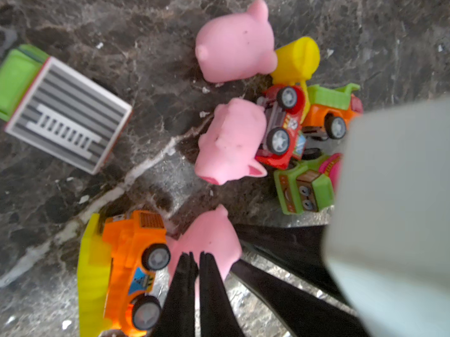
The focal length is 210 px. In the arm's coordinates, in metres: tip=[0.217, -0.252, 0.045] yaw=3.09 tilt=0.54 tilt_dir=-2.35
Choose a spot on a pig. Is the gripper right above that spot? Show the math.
Pig: pixel (207, 237)
Going straight down, the gripper lands at: (183, 239)
Gap right in the picture ≈ 0.012 m
Gap up in the picture ≈ 0.002 m
Picture right, in the arm's axes = (cos(yaw), sin(yaw)) = (cos(3.09), sin(3.09)) = (-0.999, 0.052)
Picture up, in the arm's axes = (-sin(yaw), cos(yaw)) = (-0.052, -0.999)
Move = gap right · picture right + gap up · picture up = 0.012 · (-0.999, 0.052) + 0.002 · (-0.052, -0.999) = (-0.012, -0.001) m
New position = tip + move = (0.217, -0.252) + (-0.012, -0.001) = (0.205, -0.253) m
Length of the move = √((-0.012)² + (-0.001)²) = 0.012 m
Lined up (within 0.02 m)? 0.012 < 0.02, so yes
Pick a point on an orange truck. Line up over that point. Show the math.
Orange truck: pixel (130, 263)
Going straight down, the gripper lands at: (183, 239)
Gap right in the picture ≈ -0.028 m
Gap up in the picture ≈ 0.004 m
Picture right, in the arm's axes = (cos(yaw), sin(yaw)) = (cos(3.09), sin(3.09)) = (-0.999, 0.052)
Picture up, in the arm's axes = (-sin(yaw), cos(yaw)) = (-0.052, -0.999)
Move = gap right · picture right + gap up · picture up = -0.028 · (-0.999, 0.052) + 0.004 · (-0.052, -0.999) = (0.028, -0.005) m
New position = tip + move = (0.217, -0.252) + (0.028, -0.005) = (0.245, -0.257) m
Length of the move = √(0.028² + (-0.005)²) = 0.028 m
Lined up before moving (within 0.02 m)? 0.028 ≥ 0.02, so no
